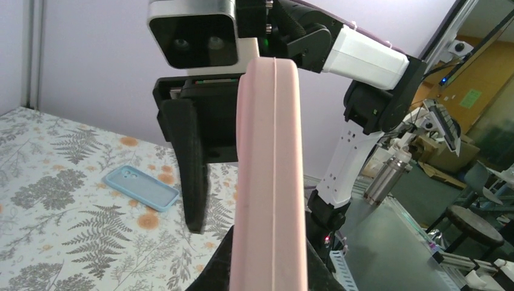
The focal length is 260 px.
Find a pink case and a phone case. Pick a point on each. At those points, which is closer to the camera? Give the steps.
Pink case: at (268, 268), depth ≈ 5.3 cm
Phone case: at (140, 186), depth ≈ 59.0 cm
Comparison: 5.3 < 59.0
Closer: pink case
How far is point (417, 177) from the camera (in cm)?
415.4
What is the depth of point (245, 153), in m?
0.063
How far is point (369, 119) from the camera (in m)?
0.449
